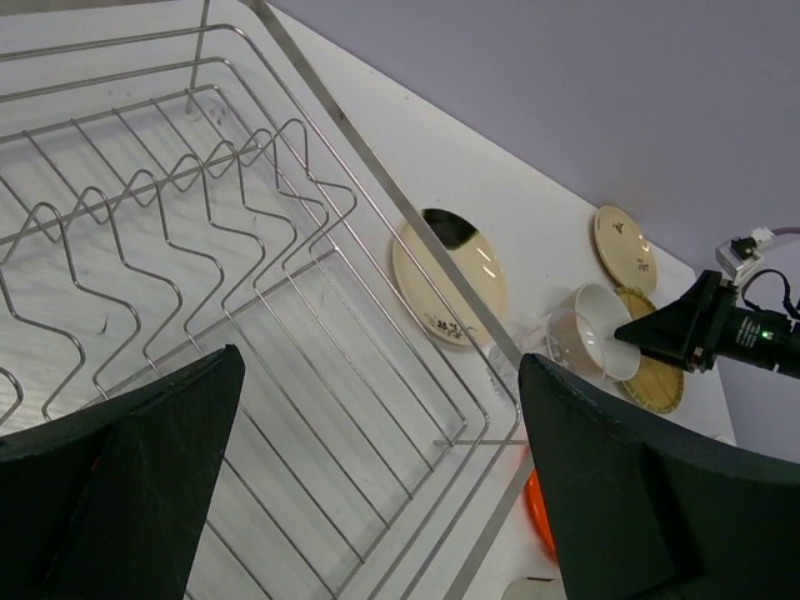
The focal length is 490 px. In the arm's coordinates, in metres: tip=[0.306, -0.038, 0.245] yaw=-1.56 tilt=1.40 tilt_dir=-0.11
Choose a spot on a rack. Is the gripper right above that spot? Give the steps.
Rack: at (181, 221)
Going straight down, the gripper lands at: (188, 464)
Error right in the image ≈ -0.043 m
Error up in the image ≈ 0.175 m
Image right, in the arm's axes = (cos(yaw), sin(yaw)) = (cos(-1.56), sin(-1.56)) = (0.011, -1.000)
Image up, in the arm's axes = (-sin(yaw), cos(yaw)) = (1.000, 0.011)
Move = error right * image right + error up * image up = -0.043 * (0.011, -1.000) + 0.175 * (1.000, 0.011) = (0.175, 0.045) m
New position = tip + move = (0.306, -0.038) + (0.175, 0.045) = (0.481, 0.007) m
Length of the move = sqrt(0.175^2 + 0.045^2) = 0.181 m
Lined up (within 0.02 m)? 0.181 >= 0.02, so no
